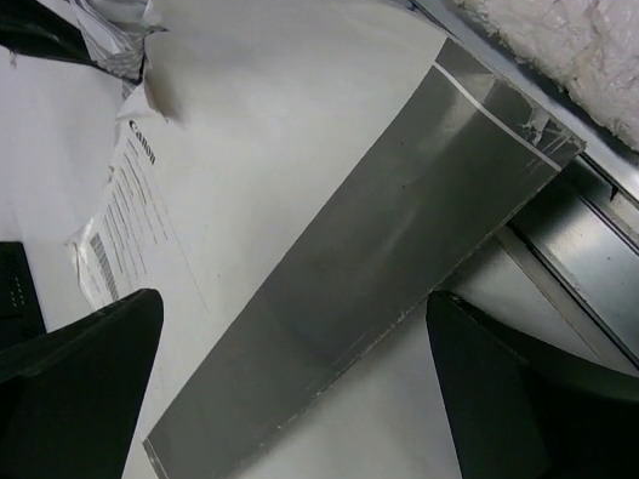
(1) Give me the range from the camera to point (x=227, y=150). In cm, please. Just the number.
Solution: 19.8
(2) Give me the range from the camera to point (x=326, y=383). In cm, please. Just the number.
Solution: 16.7
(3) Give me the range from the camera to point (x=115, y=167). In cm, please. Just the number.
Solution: 26.8
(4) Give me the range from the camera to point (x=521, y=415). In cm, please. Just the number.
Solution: 8.6
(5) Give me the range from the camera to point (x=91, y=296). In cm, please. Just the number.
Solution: 30.7
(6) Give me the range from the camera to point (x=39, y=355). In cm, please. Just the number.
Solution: 9.1
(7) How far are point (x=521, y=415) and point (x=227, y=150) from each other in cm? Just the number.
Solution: 15.2
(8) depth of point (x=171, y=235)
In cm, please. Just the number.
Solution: 22.9
